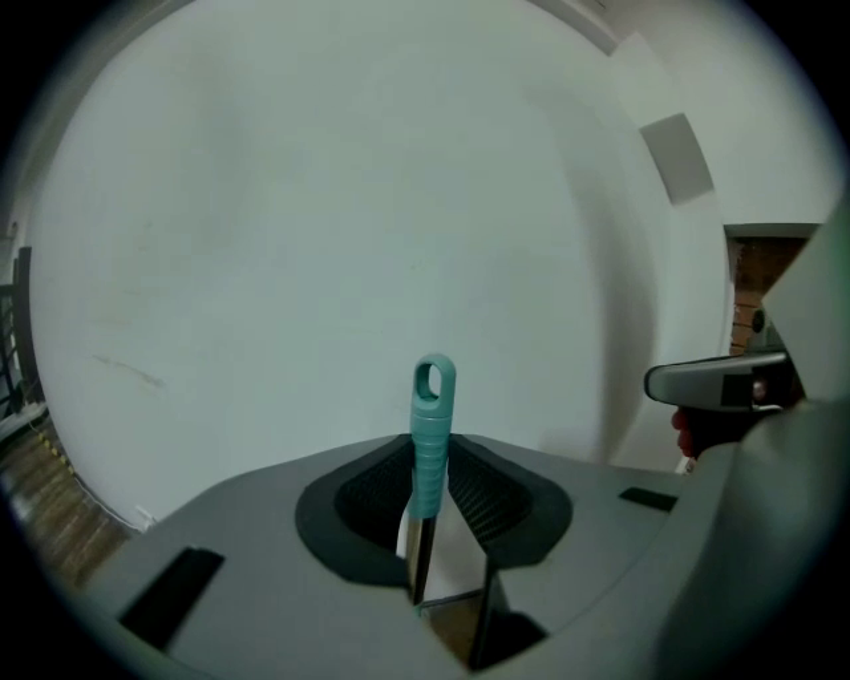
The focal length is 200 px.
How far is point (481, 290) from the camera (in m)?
0.201
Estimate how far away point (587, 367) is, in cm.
26.5
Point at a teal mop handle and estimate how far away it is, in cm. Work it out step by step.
Position in the image: (432, 409)
Opposite edges: (412, 434), (448, 438)
Size in pixels = sqrt((448 - 412)^2 + (438 - 434)^2) = 36 px
Actual size ≈ 1.9 cm
Distance from the camera = focal length * actual size / size in pixels = 200 * 1.9 / 36 = 10.6 cm
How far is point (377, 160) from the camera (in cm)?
15.2
